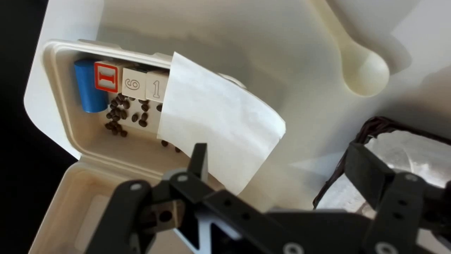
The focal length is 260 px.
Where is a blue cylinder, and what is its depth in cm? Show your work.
Position in the image: (94, 96)
Edges: (86, 59), (97, 112)
Span in pixels = sqrt((97 - 86)^2 + (112 - 59)^2) = 54 px
True span ≈ 6.6 cm
Distance from the camera = focal length * true span / span in pixels = 260 * 6.6 / 54 = 31.8 cm
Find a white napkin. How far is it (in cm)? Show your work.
Position in the image: (215, 115)
Edges: (167, 87), (264, 160)
Span in pixels = sqrt((264 - 167)^2 + (160 - 87)^2) = 121 px
True span ≈ 12.4 cm
Distance from the camera = focal length * true span / span in pixels = 260 * 12.4 / 121 = 26.6 cm
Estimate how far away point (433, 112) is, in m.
0.240
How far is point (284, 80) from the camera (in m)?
0.267
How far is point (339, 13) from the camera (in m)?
0.225
